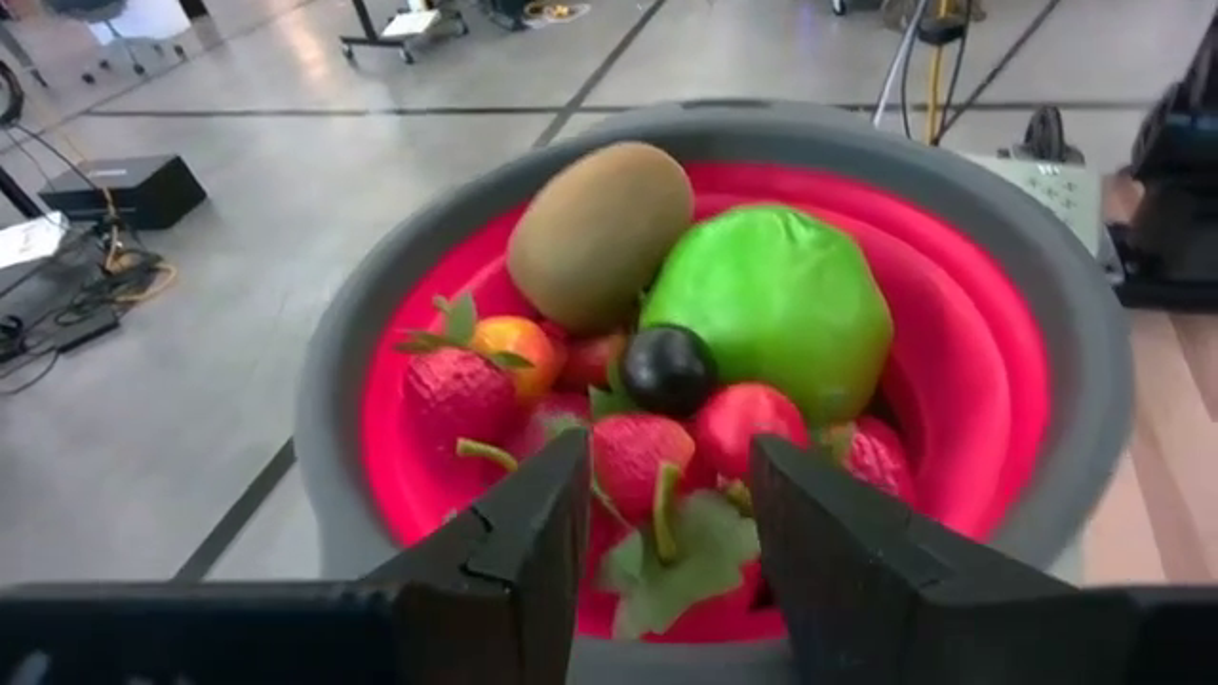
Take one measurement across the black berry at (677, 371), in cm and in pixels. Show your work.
Actual size: about 2.4 cm
Opposite edges: (620, 360), (715, 379)
Size in pixels = sqrt((715 - 620)^2 + (379 - 360)^2) = 97 px
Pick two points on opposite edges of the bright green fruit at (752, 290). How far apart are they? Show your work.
Actual size: about 6.8 cm
Opposite edges: (672, 249), (885, 358)
Size in pixels = sqrt((885 - 672)^2 + (358 - 249)^2) = 239 px
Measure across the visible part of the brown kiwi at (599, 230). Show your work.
Actual size: about 6.9 cm
Opposite edges: (544, 316), (654, 147)
Size in pixels = sqrt((654 - 544)^2 + (316 - 147)^2) = 202 px
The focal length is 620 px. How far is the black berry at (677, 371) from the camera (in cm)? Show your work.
Depth = focal length * actual size / size in pixels = 620 * 2.4 / 97 = 15.3 cm
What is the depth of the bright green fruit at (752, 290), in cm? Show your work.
Depth = focal length * actual size / size in pixels = 620 * 6.8 / 239 = 17.6 cm
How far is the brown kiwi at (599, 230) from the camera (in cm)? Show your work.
Depth = focal length * actual size / size in pixels = 620 * 6.9 / 202 = 21.2 cm
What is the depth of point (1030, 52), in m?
2.510
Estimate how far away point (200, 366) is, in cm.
183.2
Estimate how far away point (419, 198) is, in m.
2.353
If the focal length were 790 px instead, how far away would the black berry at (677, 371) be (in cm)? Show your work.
Depth = focal length * actual size / size in pixels = 790 * 2.4 / 97 = 19.5 cm
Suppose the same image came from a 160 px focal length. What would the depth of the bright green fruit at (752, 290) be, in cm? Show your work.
Depth = focal length * actual size / size in pixels = 160 * 6.8 / 239 = 4.6 cm
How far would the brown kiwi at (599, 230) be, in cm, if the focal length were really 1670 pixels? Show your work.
Depth = focal length * actual size / size in pixels = 1670 * 6.9 / 202 = 57.0 cm
